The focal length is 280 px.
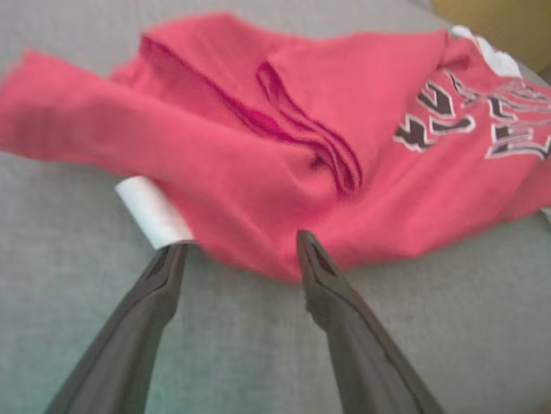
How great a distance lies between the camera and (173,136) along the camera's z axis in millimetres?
94

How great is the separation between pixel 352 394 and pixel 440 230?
9.8 cm

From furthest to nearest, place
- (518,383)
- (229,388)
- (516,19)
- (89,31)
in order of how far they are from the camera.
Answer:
(516,19)
(518,383)
(89,31)
(229,388)

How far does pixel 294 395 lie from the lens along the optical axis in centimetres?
10.4

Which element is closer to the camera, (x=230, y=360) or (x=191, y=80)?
(x=230, y=360)

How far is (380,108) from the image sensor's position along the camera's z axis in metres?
0.16

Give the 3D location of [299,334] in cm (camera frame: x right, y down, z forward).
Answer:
(1.0, 5.1, 11.2)

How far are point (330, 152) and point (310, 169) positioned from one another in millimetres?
13

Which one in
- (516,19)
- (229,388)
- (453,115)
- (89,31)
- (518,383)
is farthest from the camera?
(516,19)

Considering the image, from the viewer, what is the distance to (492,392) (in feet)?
0.49

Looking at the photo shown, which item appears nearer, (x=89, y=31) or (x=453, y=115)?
(x=89, y=31)

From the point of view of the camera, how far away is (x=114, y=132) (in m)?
0.09

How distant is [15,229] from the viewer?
0.08 m

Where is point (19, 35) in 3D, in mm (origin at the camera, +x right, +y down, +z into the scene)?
(-106, -72, 104)

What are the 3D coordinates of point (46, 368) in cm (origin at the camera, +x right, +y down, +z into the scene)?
(-6.9, 4.9, 7.3)

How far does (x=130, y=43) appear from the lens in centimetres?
12.6

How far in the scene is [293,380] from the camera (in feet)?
0.35

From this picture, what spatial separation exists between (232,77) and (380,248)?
0.330 ft

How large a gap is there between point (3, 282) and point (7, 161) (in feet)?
0.14

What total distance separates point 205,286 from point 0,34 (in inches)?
5.26

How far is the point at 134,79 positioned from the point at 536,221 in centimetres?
29.1

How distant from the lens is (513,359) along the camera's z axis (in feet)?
0.55
